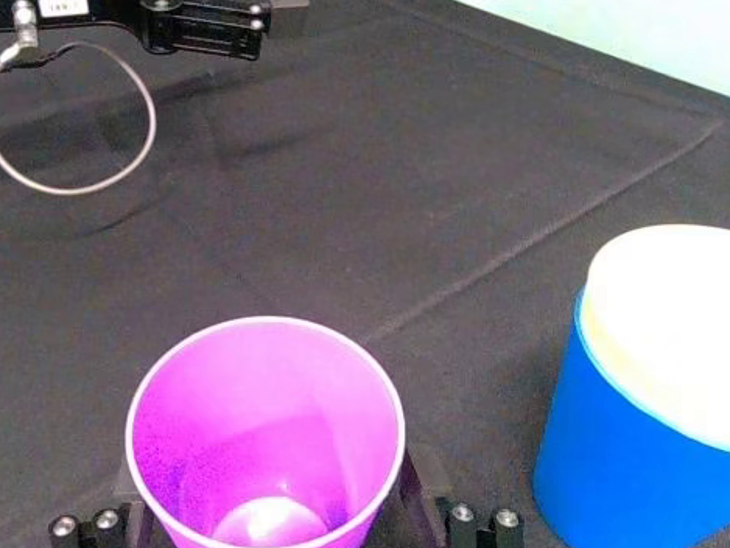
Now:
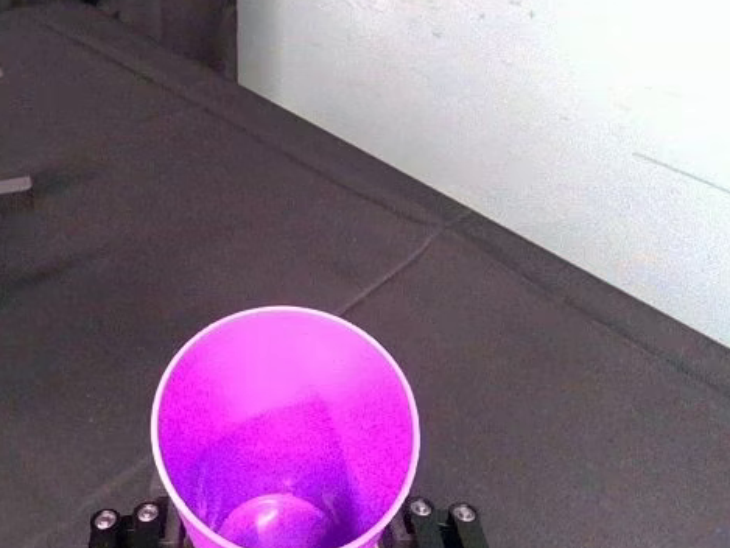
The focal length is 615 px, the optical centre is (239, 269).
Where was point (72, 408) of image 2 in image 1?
[323, 258]
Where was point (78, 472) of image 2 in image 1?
[341, 314]
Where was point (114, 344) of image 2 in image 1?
[359, 206]
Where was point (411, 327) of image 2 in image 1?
[707, 209]
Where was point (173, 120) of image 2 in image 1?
[384, 25]
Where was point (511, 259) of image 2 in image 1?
out of view
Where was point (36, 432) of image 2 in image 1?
[288, 276]
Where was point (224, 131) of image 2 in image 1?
[442, 34]
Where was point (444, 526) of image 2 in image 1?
on the gripper
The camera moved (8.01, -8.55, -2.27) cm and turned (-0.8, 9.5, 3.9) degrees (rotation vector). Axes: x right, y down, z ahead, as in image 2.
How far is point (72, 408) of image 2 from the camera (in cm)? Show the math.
Match in image 1: (323, 258)
Lens distortion: small
Corrected for the turn = (323, 258) rotated by (0.8, -9.5, -3.9) degrees = (219, 247)
Parallax in y = 247 − 408 = -161 px
Pixels from centre = 247 − 269 = -22 px
Depth = (focal length × move down − pixels from centre × move ahead) / parallax = (615 × (-8.55) − (-22) × (-2.27)) / (-161) = (-5258.25 − 49.94) / (-161) = -5308.19 / (-161) = 33.0 cm
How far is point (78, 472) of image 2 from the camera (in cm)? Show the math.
Match in image 1: (341, 314)
Lens distortion: small
Corrected for the turn = (341, 314) rotated by (0.8, -9.5, -3.9) degrees = (241, 301)
Parallax in y = 301 − 472 = -171 px
Pixels from centre = 301 − 269 = 32 px
Depth = (focal length × move down − pixels from centre × move ahead) / parallax = (615 × (-8.55) − 32 × (-2.27)) / (-171) = (-5258.25 − (-72.64)) / (-171) = -5185.61 / (-171) = 30.3 cm
